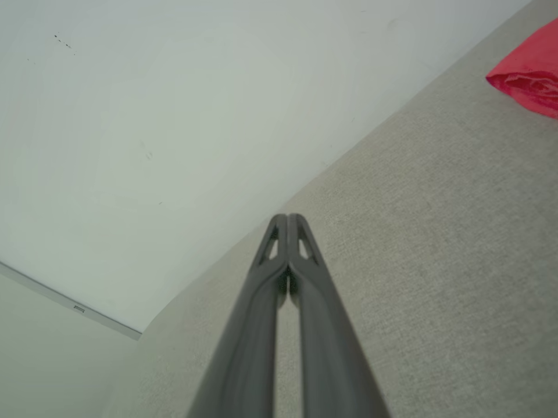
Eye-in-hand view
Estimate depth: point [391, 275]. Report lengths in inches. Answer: Around 8.8 inches.
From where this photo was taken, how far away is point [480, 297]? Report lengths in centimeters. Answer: Roughly 16.9 centimeters.
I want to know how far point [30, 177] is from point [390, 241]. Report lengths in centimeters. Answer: Straight line: 91.3 centimeters.
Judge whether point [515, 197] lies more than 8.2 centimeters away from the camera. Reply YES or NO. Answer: YES
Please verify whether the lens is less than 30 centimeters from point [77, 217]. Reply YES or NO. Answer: NO
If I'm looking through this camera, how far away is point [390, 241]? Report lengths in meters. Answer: I'd say 0.246 meters.
